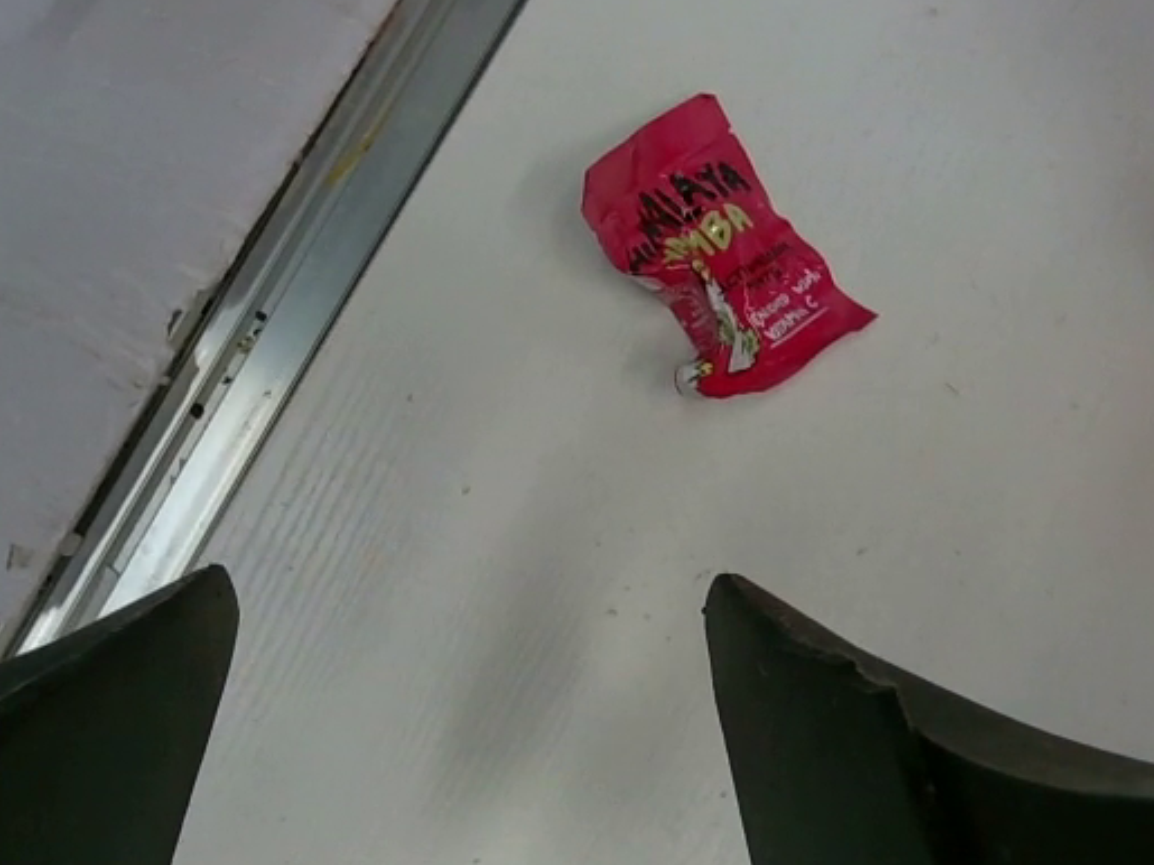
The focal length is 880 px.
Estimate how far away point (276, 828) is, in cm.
29.5
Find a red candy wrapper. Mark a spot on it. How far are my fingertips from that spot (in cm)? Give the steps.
Where the fingertips would meet: pixel (467, 595), depth ≈ 14.9 cm
Red candy wrapper: pixel (680, 214), depth ≈ 30.8 cm
Forward = object depth − fingertip depth = 30.8 − 14.9 = 15.9 cm
Right of the fingertips ≈ 6.8 cm
Down from the fingertips ≈ -11.6 cm
Total distance = √(forward² + right² + down²) = √(15.9² + 6.8² + (-11.6)²) = 20.8 cm
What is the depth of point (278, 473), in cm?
30.7
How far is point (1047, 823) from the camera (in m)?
0.06
